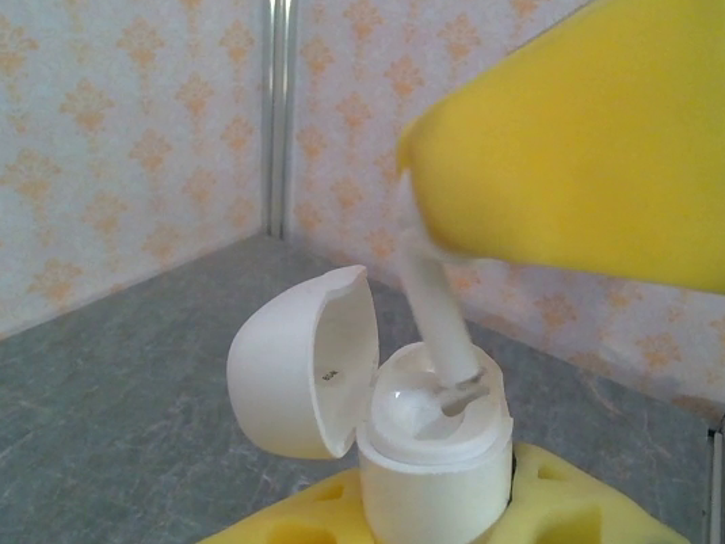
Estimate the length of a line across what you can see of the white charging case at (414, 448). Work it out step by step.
Actual size ≈ 4.1 cm
Opposite edges: (281, 295), (487, 532)
Apparent size = √((487 - 281)² + (532 - 295)²) = 314 px
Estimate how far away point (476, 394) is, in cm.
7.4
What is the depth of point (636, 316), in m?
0.687
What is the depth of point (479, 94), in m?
0.054
